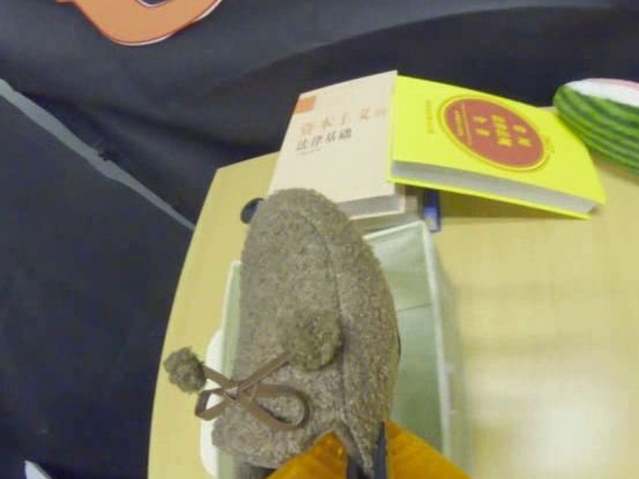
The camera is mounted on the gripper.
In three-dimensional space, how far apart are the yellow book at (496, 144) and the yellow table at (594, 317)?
24.6 cm
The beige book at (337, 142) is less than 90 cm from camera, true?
yes
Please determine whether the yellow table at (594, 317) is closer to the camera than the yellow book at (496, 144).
yes
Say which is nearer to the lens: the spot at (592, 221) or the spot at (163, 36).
the spot at (592, 221)
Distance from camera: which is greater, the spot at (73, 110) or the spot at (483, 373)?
the spot at (73, 110)
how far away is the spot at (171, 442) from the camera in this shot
44.6 cm
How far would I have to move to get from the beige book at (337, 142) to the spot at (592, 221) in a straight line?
34.5 cm
